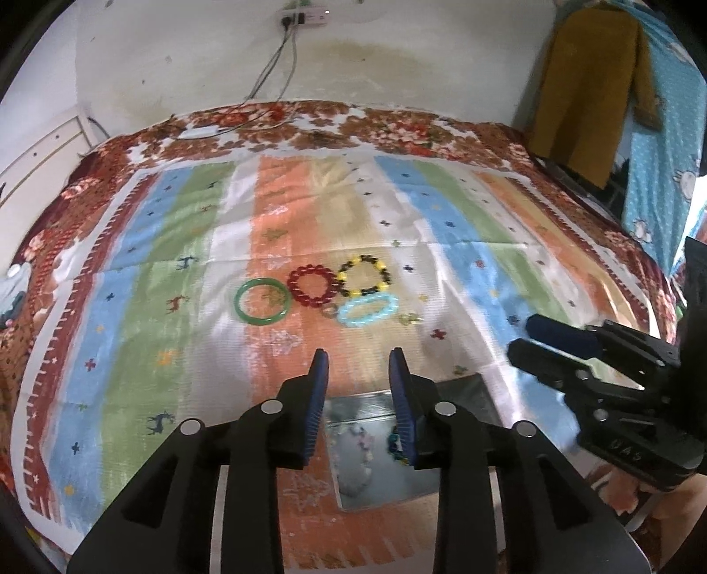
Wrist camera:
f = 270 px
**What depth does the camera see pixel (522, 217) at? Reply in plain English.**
That's 0.616 m.

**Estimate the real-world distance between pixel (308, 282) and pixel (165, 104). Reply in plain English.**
1.013 m or so.

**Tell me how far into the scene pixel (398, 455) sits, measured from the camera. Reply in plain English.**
0.218 m or so.

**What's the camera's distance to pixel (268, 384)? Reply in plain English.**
Close to 0.251 m.

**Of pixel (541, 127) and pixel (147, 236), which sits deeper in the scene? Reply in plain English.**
Pixel (541, 127) is the farther one.

